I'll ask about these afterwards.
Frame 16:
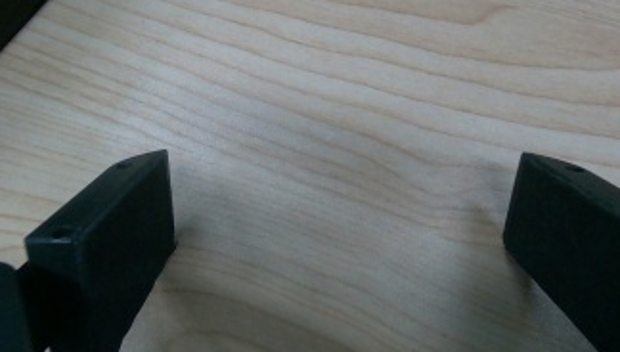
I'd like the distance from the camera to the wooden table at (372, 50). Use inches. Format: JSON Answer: {"result_in": 5.0}
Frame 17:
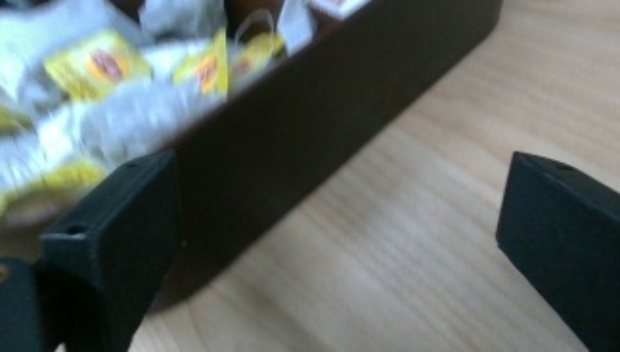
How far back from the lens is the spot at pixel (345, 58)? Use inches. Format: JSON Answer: {"result_in": 4.9}
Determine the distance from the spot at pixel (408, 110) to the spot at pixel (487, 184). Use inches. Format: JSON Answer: {"result_in": 1.8}
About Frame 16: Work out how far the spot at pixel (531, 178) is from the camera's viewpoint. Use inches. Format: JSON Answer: {"result_in": 3.2}
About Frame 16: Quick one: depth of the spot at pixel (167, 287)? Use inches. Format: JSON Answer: {"result_in": 3.8}
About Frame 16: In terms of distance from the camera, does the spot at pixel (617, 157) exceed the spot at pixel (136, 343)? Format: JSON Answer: {"result": true}
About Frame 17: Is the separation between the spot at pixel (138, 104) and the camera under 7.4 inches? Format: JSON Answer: {"result": true}
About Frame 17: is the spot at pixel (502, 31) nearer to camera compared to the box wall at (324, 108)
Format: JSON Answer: {"result": false}
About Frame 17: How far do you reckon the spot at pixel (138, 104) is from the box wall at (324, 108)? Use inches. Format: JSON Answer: {"result_in": 2.2}
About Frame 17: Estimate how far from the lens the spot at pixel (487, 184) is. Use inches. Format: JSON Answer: {"result_in": 5.9}
